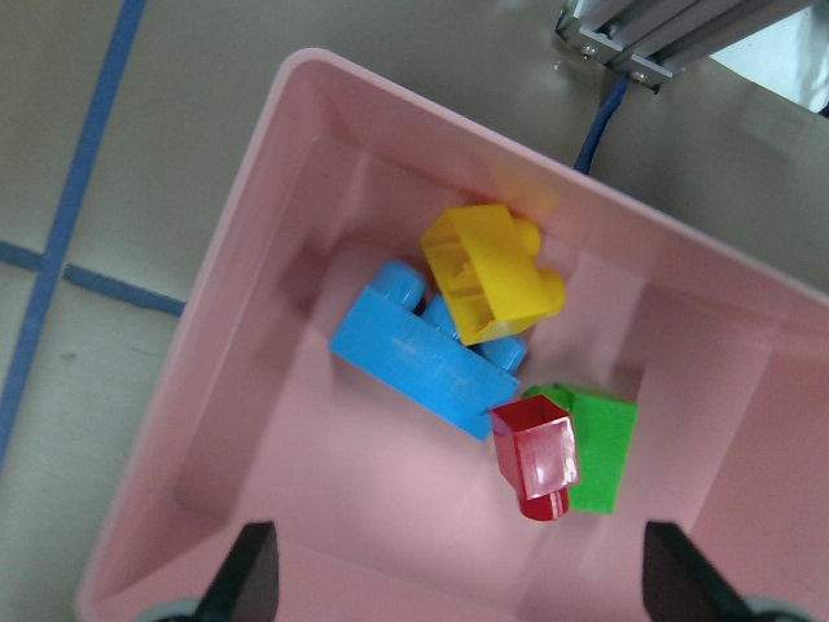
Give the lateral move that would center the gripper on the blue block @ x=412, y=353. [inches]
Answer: left by 0.6 inches
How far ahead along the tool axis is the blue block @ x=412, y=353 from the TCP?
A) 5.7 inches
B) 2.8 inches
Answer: A)
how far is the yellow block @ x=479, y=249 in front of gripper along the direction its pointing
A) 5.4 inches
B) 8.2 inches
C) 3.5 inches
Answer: A)
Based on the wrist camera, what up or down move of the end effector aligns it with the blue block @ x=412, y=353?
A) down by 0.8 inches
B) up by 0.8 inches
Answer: B)
